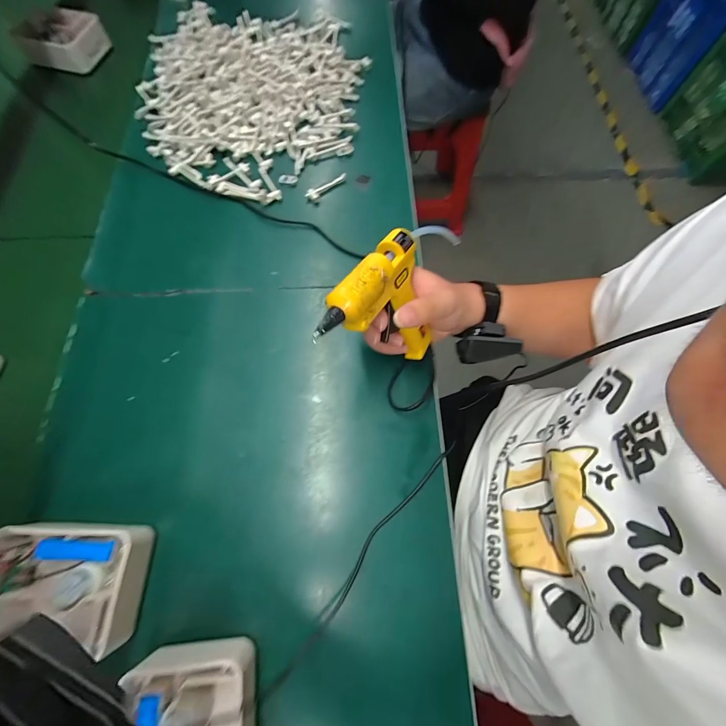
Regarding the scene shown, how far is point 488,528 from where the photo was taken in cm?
36.7

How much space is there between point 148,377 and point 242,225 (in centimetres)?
23.9

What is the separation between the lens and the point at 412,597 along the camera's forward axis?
0.389 metres

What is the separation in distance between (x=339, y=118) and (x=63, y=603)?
2.226 feet

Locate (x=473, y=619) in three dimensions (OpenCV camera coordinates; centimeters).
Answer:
(14.0, 32.3, 40.5)

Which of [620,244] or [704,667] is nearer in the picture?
[704,667]

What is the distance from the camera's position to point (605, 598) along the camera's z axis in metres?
0.203

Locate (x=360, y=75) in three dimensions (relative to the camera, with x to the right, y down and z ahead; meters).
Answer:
(-0.005, -0.507, 0.567)

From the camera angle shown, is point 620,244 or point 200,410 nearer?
point 200,410

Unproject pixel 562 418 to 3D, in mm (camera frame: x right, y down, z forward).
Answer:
(199, 55, 321)

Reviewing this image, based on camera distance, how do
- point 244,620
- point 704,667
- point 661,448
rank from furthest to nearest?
point 244,620, point 661,448, point 704,667

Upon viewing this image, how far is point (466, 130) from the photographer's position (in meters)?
0.974

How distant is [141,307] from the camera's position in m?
0.401

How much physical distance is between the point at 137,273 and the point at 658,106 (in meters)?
2.332

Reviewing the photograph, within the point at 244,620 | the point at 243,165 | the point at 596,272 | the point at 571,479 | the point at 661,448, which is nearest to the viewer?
the point at 661,448

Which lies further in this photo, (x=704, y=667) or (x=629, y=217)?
(x=629, y=217)

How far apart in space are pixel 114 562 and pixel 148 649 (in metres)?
0.081

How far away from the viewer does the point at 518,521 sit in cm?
34.2

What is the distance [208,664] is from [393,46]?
3.058 ft

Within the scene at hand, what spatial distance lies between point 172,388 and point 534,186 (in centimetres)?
170.3

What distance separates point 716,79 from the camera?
1353 mm

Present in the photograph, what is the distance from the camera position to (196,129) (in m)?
0.489

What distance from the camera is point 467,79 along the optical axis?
829mm
